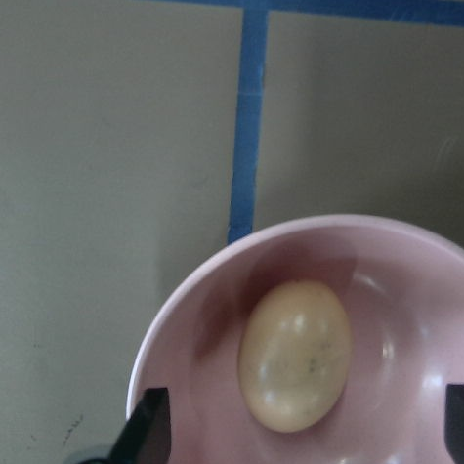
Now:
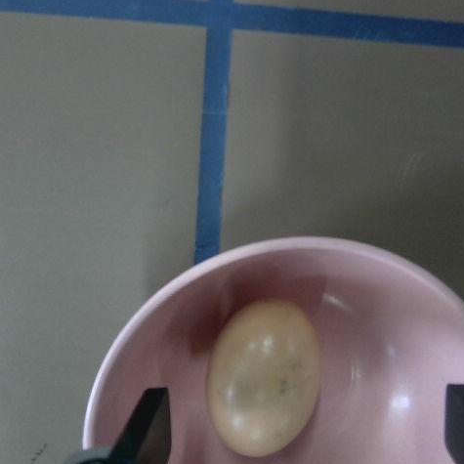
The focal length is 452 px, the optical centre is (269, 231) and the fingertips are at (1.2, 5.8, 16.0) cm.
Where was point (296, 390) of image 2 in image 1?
[326, 369]
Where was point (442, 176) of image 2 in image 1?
out of view
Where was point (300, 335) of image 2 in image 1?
[330, 315]
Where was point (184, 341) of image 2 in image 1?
[216, 321]
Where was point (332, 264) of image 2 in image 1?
[364, 243]
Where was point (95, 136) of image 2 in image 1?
[132, 116]
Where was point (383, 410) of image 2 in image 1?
[413, 391]
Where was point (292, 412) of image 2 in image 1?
[321, 390]
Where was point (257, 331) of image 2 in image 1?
[288, 311]
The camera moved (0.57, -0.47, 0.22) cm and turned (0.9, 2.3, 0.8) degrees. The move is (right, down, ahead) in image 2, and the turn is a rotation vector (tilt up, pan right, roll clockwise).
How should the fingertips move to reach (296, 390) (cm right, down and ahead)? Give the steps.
Match in image 1: (326, 369)
Lens distortion: small
Corrected for the turn = (326, 369) rotated by (-0.9, -2.3, -0.8) degrees = (310, 375)
Disparity in y = 375 - 390 = -15 px
Pixels from centre = 375 - 231 = 144 px
Depth = (focal length · move down - pixels from centre · move ahead) / disparity = (452 · (-0.47) - 144 · 0.22) / (-15) = (-212.44 - 31.68) / (-15) = -244.12 / (-15) = 16.3 cm
Right of the camera = (x - centre x) · depth / focal length = (296 - 269) · 16.3 / 452 = 1.0 cm
Down from the camera = (y - centre y) · depth / focal length = (390 - 231) · 16.3 / 452 = 5.7 cm
From the fingertips = (right, down, depth) - fingertips = (1.0, 5.7, 16.3) - (1.2, 5.8, 16.0) = (-0.2, -0.1, 0.3) cm
If I closed now, would that point be between the fingertips? yes
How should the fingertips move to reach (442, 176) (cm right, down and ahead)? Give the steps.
Match in image 1: out of view, so can't triangulate
Depth ≈ 18.8 cm
Right of the camera = (x - centre x) · depth / focal length = (442 - 269) · 18.8 / 452 = 7.2 cm
Down from the camera = (y - centre y) · depth / focal length = (176 - 231) · 18.8 / 452 = -2.3 cm
From the fingertips = (right, down, depth) - fingertips = (7.2, -2.3, 18.8) - (1.2, 5.8, 16.0) = (6.0, -8.1, 2.8) cm
If I closed now, would that point be between the fingertips? no
